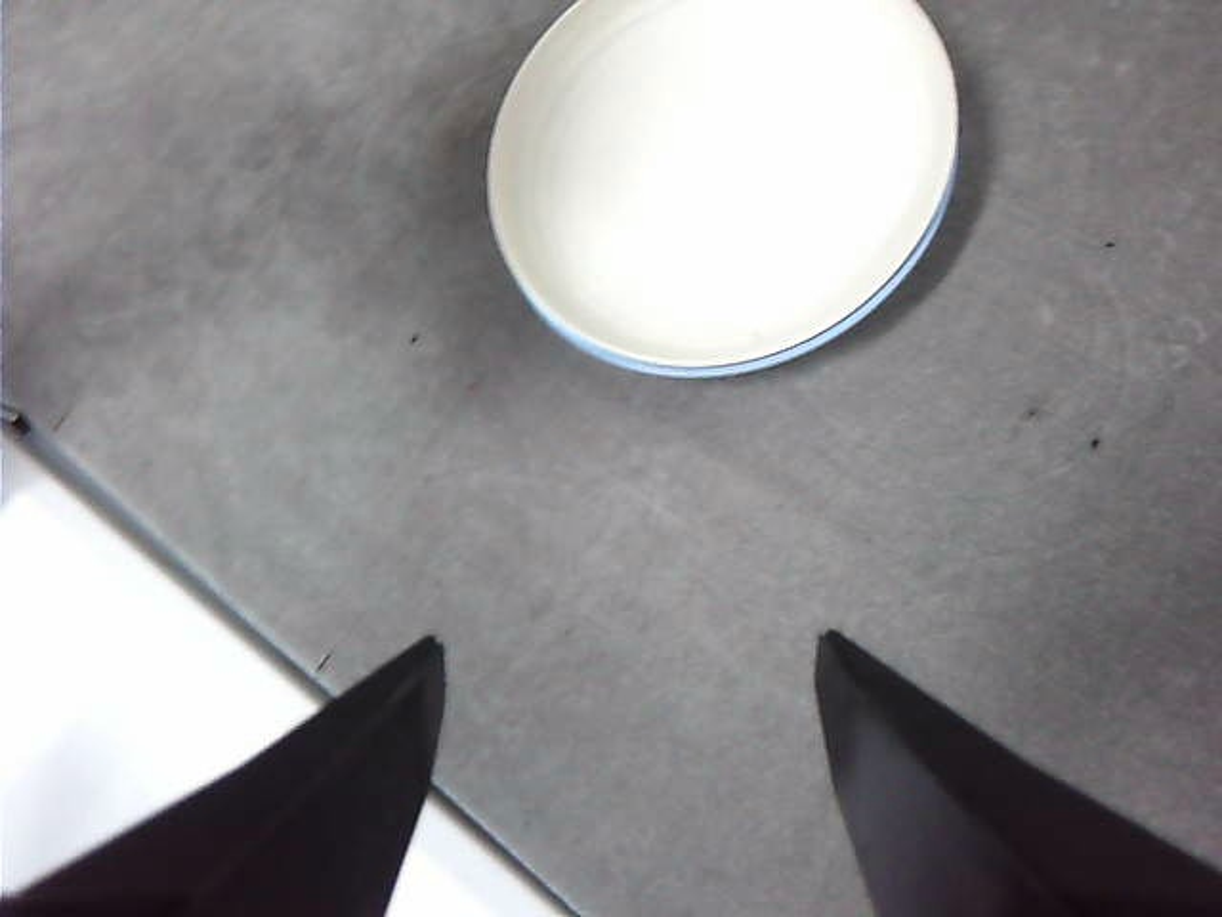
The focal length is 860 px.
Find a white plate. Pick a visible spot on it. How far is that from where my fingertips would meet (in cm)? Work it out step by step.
Where the fingertips would meet: at (632, 662), depth ≈ 12.3 cm
White plate: at (718, 172), depth ≈ 39.2 cm
Forward = object depth - fingertip depth = 39.2 - 12.3 = 26.9 cm
Right of the fingertips ≈ 4.1 cm
Down from the fingertips ≈ -15.9 cm
Straight-line distance = sqrt(forward^2 + right^2 + down^2) = sqrt(26.9^2 + 4.1^2 + (-15.9)^2) = 31.5 cm
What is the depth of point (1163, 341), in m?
0.325
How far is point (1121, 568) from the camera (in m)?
0.307
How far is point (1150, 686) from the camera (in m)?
0.294
